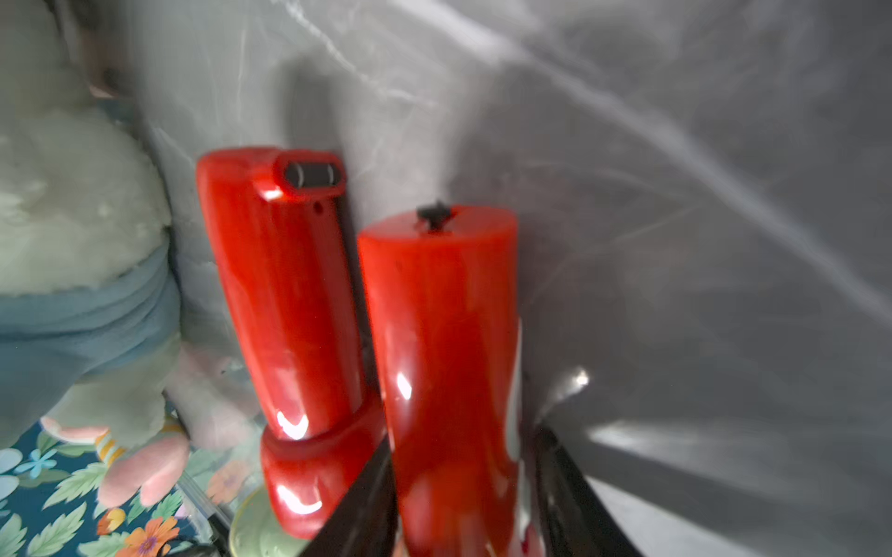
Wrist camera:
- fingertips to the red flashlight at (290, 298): 5.1 cm left, 4.0 cm up, 1.6 cm forward
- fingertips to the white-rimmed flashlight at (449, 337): 0.3 cm left, 5.1 cm up, 1.5 cm back
